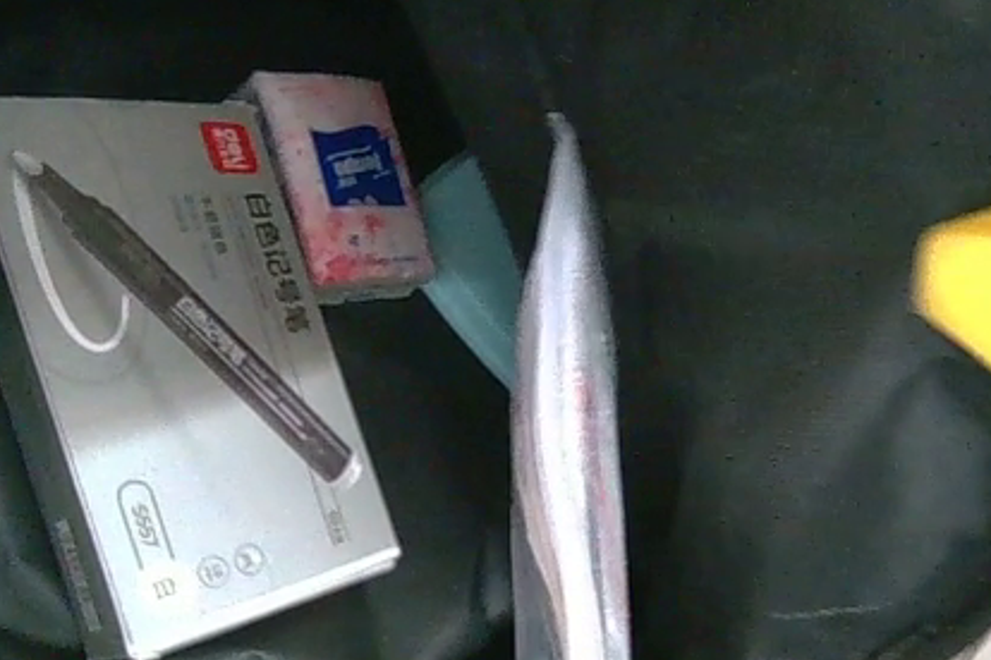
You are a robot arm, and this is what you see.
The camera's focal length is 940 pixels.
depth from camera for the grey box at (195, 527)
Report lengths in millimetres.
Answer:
about 244 mm
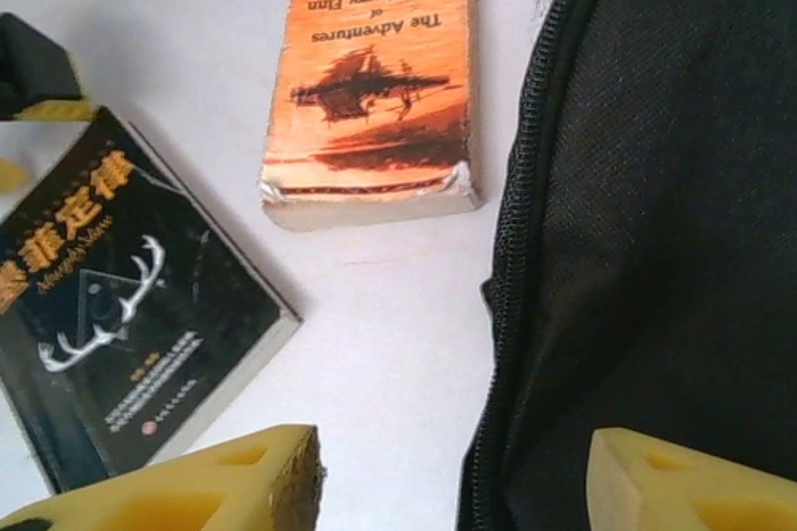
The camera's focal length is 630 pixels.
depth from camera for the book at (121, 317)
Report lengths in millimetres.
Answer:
about 327 mm
